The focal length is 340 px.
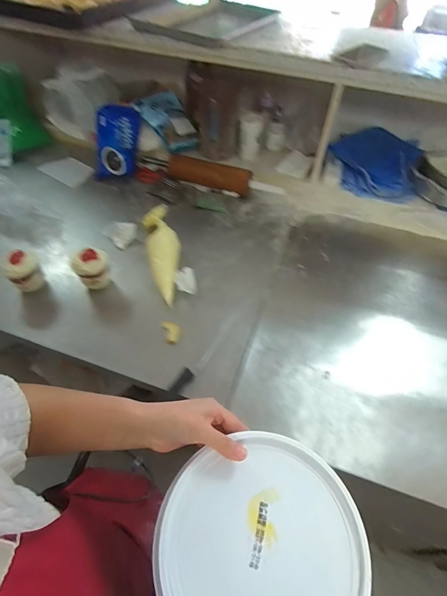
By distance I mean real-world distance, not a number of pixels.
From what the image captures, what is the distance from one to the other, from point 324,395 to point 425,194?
0.75m

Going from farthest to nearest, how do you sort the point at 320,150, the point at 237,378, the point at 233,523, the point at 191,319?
the point at 320,150
the point at 191,319
the point at 237,378
the point at 233,523

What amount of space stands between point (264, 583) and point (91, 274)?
686 millimetres

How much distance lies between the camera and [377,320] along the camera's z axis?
2.845 feet

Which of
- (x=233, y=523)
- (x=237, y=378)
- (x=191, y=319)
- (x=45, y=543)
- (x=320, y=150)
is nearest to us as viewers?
(x=45, y=543)

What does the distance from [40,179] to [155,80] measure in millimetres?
566

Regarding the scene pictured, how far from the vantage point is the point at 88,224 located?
1.04 metres

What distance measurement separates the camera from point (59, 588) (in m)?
0.24

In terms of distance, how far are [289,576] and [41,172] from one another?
4.451 feet

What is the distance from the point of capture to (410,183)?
1.07m

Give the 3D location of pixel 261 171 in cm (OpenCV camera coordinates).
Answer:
(12.9, -42.9, 114.2)

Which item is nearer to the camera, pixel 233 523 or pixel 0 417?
pixel 0 417

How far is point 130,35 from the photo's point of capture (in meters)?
0.97

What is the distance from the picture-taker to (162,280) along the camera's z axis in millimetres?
864

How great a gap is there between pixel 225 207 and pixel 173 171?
251 mm

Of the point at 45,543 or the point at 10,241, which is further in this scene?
the point at 10,241

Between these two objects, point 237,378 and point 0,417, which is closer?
point 0,417

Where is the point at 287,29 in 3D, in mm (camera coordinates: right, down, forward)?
(191, -805, 1009)

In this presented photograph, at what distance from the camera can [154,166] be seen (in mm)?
1235

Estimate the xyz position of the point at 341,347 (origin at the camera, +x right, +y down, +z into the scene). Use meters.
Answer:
(0.284, 0.120, 0.813)

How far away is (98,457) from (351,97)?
118.1cm

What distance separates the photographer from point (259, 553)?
322 mm

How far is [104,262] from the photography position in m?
0.81
